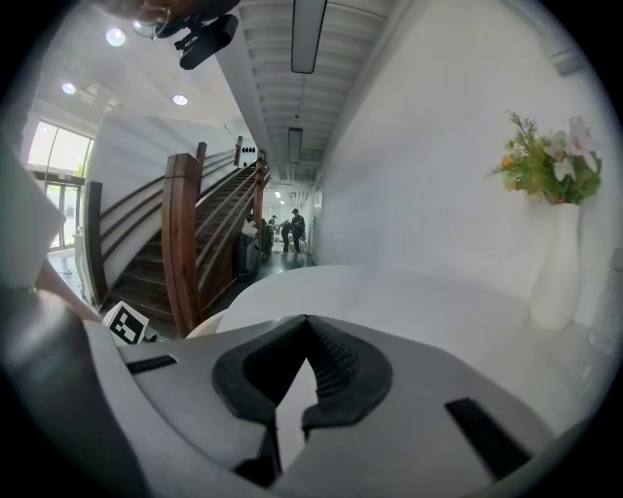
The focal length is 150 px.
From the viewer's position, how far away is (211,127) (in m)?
2.637

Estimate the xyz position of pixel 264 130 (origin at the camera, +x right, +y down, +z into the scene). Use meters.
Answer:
(-0.771, -1.950, 2.060)

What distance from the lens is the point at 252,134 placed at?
205.7 cm

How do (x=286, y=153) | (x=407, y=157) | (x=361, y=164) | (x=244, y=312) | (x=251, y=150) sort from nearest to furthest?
(x=244, y=312), (x=407, y=157), (x=361, y=164), (x=286, y=153), (x=251, y=150)

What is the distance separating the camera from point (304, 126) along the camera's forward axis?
2115mm

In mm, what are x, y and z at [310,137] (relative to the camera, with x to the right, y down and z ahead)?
(1, -2066, 2437)

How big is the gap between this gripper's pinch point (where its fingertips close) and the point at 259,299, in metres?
0.188

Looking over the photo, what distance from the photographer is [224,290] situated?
1654 mm

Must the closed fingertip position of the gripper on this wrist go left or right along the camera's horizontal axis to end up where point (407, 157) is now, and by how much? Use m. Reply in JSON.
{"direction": "right", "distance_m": 0.499}

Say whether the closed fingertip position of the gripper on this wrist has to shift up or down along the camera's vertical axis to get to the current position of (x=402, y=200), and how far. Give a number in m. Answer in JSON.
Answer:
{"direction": "up", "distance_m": 0.286}

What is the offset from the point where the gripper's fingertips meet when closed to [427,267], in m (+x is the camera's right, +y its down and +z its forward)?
(0.480, 0.035, 0.391)

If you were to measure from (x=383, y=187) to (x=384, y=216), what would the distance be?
0.638 feet

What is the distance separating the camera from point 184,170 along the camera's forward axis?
2.146ft

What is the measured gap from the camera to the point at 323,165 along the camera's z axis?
9.305ft

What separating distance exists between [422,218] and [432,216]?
0.178 feet

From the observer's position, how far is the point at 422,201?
0.529m

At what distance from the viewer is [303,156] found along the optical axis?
10.354 feet

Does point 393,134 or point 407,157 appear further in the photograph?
point 393,134

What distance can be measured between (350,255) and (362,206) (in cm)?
46.2

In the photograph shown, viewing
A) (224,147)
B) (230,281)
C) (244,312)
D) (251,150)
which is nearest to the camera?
(244,312)

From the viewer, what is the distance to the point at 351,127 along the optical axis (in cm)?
131.7

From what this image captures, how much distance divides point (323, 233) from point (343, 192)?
3.528 ft

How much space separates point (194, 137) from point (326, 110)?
2.693 meters

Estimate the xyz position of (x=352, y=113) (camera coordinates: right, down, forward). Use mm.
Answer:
(467, -1450, 1252)

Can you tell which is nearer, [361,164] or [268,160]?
[361,164]

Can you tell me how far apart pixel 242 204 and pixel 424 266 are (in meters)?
2.517

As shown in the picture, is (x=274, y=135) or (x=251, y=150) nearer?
(x=274, y=135)
